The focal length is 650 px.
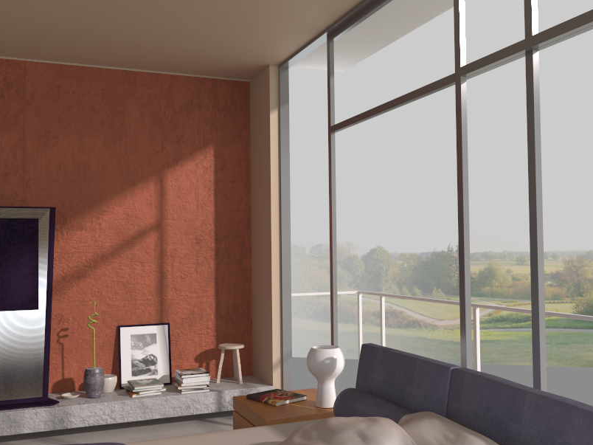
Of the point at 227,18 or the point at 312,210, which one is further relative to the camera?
the point at 312,210

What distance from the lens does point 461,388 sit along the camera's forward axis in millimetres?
2701

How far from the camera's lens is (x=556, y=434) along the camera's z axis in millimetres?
2190

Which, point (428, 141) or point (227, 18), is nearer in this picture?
point (227, 18)

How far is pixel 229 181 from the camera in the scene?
6.35 metres

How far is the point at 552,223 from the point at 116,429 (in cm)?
1837

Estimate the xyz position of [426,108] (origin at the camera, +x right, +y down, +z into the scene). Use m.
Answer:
(4.46, -3.89, 22.32)

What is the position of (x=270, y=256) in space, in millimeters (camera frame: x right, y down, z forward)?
(-235, 306, 5893)

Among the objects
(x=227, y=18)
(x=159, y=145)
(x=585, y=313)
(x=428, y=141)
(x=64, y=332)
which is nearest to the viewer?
(x=227, y=18)

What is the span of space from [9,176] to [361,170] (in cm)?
1799

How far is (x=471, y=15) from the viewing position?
866 inches

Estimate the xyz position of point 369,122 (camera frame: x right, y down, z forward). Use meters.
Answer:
(2.55, -3.52, 22.94)

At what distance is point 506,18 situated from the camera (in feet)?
71.0

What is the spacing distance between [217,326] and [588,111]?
1825 centimetres

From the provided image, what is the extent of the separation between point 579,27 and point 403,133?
20.1 m

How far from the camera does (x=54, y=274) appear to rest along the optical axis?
18.8 feet

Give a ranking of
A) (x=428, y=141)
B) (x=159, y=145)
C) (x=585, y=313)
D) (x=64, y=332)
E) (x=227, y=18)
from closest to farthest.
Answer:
(x=227, y=18) → (x=64, y=332) → (x=159, y=145) → (x=585, y=313) → (x=428, y=141)

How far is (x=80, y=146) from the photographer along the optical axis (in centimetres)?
586

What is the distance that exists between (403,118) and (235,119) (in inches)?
666

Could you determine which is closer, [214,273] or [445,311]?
[214,273]

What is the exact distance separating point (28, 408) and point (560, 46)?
20.5 meters

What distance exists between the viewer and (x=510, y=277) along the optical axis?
69.8 ft

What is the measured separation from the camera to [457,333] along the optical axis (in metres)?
21.7
